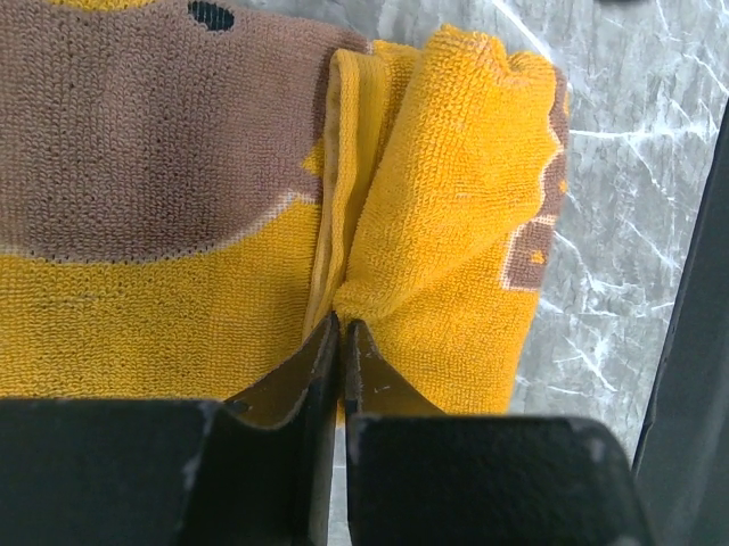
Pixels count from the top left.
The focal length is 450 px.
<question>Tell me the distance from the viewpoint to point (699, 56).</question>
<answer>20.9 cm</answer>
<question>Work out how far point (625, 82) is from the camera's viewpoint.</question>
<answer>19.5 cm</answer>
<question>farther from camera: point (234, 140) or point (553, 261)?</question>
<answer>Point (553, 261)</answer>
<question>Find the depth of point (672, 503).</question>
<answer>27.0 cm</answer>
